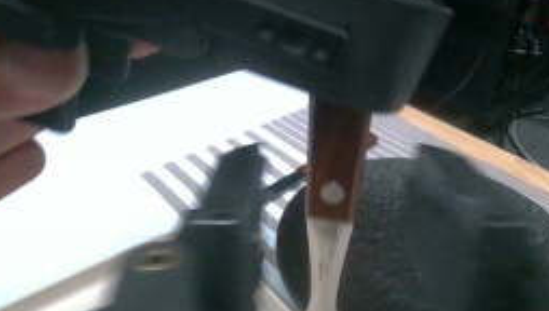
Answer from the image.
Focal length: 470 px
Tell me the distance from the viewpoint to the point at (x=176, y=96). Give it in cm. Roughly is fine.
55 centimeters
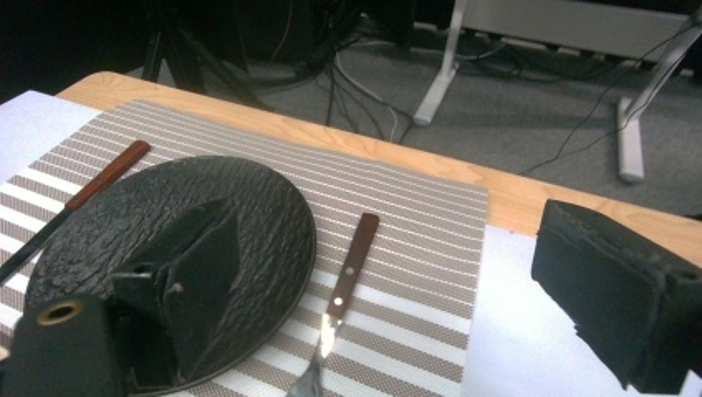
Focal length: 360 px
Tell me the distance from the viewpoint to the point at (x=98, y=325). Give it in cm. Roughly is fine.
6 centimeters
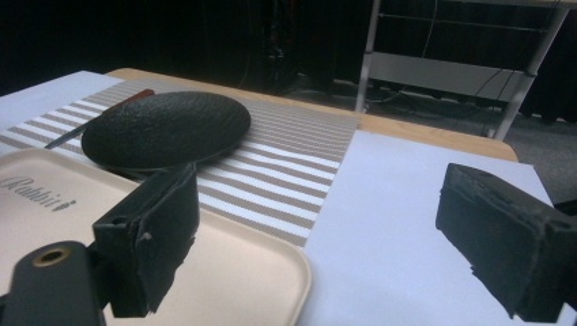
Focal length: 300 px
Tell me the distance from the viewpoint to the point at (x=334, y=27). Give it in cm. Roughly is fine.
159 centimeters
